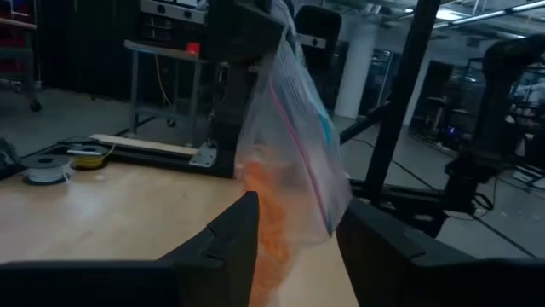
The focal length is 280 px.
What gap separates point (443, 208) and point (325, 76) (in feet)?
1.956

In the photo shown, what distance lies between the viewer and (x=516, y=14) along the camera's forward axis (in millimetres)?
4040

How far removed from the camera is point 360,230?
0.265ft

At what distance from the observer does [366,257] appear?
0.078m

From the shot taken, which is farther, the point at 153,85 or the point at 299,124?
the point at 153,85

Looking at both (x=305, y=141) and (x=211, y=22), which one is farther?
(x=211, y=22)

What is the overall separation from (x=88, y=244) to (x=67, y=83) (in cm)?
470.8

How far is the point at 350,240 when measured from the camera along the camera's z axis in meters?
0.088

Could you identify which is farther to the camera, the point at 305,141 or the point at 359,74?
the point at 359,74

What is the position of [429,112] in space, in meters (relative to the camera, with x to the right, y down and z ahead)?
(2.807, -0.777, 4.951)

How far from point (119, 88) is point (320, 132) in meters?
4.702

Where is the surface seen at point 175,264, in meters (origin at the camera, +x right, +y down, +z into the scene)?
(-0.013, 0.014, 0.035)

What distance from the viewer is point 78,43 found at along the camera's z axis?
12.600 feet

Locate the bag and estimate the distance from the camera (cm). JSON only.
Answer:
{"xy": [293, 162], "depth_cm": 10.9}

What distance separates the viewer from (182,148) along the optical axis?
30.80 inches

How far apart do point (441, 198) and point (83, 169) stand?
0.841 m

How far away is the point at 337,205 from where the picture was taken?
4.08 inches

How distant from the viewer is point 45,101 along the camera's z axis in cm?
369.7
